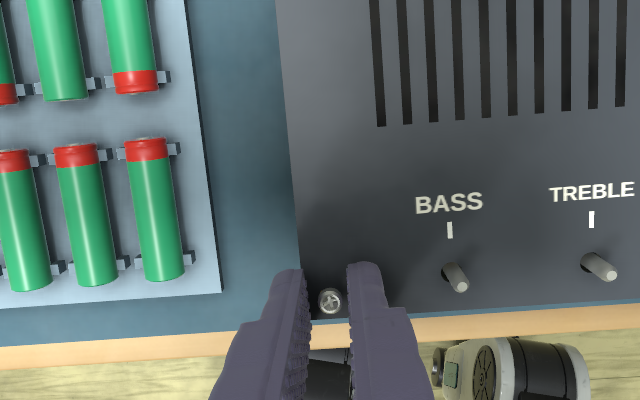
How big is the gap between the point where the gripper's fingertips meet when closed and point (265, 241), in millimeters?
73

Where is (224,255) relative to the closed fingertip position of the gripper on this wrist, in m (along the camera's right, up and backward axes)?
(-0.050, 0.008, -0.067)

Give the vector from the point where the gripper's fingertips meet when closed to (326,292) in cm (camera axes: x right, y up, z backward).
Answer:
(-0.1, 0.2, 0.4)

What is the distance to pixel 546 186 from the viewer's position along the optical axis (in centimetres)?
19.5

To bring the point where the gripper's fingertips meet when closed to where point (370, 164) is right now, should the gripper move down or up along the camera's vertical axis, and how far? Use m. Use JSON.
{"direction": "up", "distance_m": 0.048}

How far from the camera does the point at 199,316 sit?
0.28m

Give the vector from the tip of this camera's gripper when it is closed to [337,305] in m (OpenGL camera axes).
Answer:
(0.003, -0.003, 0.004)

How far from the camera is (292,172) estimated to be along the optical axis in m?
0.20

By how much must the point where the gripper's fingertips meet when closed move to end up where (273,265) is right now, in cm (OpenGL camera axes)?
(-2.6, 0.3, -6.7)

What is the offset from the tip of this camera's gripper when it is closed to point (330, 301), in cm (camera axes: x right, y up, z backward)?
(0.0, -0.2, 0.1)

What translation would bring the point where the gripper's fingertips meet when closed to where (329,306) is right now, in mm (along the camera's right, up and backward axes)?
(0, -3, 3)

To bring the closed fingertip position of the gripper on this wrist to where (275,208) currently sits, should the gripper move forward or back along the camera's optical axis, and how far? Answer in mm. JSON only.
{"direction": "forward", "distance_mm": 61}

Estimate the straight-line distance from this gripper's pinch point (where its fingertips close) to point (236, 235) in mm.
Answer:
80

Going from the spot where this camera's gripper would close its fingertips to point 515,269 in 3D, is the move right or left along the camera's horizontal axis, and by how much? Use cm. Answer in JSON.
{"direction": "right", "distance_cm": 6.8}

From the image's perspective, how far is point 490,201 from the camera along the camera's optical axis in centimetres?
19.7

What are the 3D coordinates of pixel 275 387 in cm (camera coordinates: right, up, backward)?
(-1.0, -4.2, -12.3)

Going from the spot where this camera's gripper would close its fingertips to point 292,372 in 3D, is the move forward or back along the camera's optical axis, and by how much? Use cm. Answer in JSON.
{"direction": "back", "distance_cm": 6.2}
